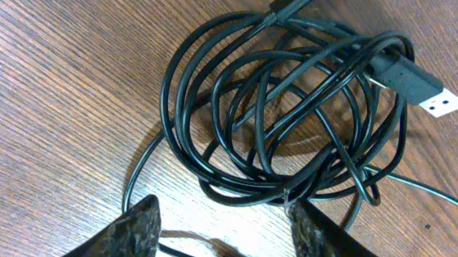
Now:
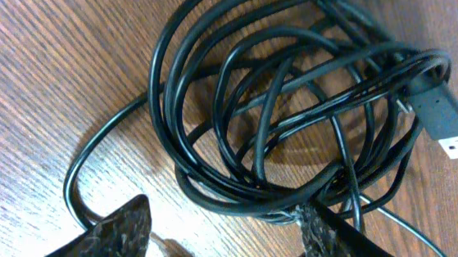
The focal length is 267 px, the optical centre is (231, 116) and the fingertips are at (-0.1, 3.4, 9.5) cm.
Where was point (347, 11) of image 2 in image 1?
[301, 23]
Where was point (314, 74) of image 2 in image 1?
[290, 79]
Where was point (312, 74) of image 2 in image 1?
[288, 79]
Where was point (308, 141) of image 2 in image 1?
[307, 132]
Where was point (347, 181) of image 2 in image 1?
[343, 160]
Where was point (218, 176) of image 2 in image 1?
[234, 179]
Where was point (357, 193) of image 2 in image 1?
[357, 168]
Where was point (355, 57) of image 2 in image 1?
[319, 57]
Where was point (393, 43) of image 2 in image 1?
[348, 38]
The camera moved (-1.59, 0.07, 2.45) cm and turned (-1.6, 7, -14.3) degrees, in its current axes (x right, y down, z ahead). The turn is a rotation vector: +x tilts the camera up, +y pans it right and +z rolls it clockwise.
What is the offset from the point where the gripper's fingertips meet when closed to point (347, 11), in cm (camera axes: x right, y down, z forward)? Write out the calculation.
In image 1: (301, 23)
Lens distortion: small
Corrected for the turn = (301, 23) rotated by (1.6, -7, 14.3) degrees = (289, 33)
Parallax in x = 289 - 347 = -58 px
Pixels from centre = 289 - 231 = 58 px
Depth = (focal length * move right - pixels from centre * move ahead) / parallax = (267 * (-1.59) - 58 * 2.45) / (-58) = (-424.53 - 142.1) / (-58) = -566.63 / (-58) = 9.8 cm
Right of the camera = (x - centre x) * depth / focal length = (347 - 231) * 9.8 / 267 = 4.3 cm
Down from the camera = (y - centre y) * depth / focal length = (11 - 116) * 9.8 / 267 = -3.9 cm
From the fingertips = (right, down, depth) - fingertips = (4.3, -3.9, 9.8) - (-0.1, 3.4, 9.5) = (4.4, -7.3, 0.3) cm
Is that point where the fingertips would close? no
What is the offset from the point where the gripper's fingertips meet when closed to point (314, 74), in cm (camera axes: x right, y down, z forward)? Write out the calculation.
In image 1: (290, 79)
Lens distortion: small
Corrected for the turn = (290, 79) rotated by (1.6, -7, 14.3) degrees = (265, 84)
Parallax in x = 265 - 314 = -49 px
Pixels from centre = 265 - 231 = 34 px
Depth = (focal length * move right - pixels from centre * move ahead) / parallax = (267 * (-1.59) - 34 * 2.45) / (-49) = (-424.53 - 83.3) / (-49) = -507.83 / (-49) = 10.4 cm
Right of the camera = (x - centre x) * depth / focal length = (314 - 231) * 10.4 / 267 = 3.2 cm
Down from the camera = (y - centre y) * depth / focal length = (74 - 116) * 10.4 / 267 = -1.6 cm
From the fingertips = (right, down, depth) - fingertips = (3.2, -1.6, 10.4) - (-0.1, 3.4, 9.5) = (3.3, -5.0, 0.9) cm
Is that point where the fingertips would close? no
